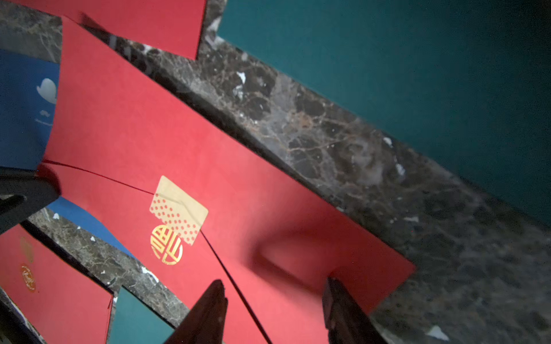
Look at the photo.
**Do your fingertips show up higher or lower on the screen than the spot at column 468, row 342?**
In the frame, the fingertips appear higher than the spot at column 468, row 342.

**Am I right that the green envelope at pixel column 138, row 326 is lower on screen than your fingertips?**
Yes.

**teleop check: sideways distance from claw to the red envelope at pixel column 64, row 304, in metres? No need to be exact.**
Roughly 0.20 m left.

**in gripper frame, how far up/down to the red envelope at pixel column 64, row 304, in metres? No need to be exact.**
Move 0.09 m down.

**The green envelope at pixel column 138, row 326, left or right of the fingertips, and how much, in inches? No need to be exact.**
Just about 4 in left.

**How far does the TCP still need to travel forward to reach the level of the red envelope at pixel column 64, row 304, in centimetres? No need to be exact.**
Roughly 5 cm ahead of the tips.

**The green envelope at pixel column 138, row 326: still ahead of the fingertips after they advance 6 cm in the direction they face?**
No

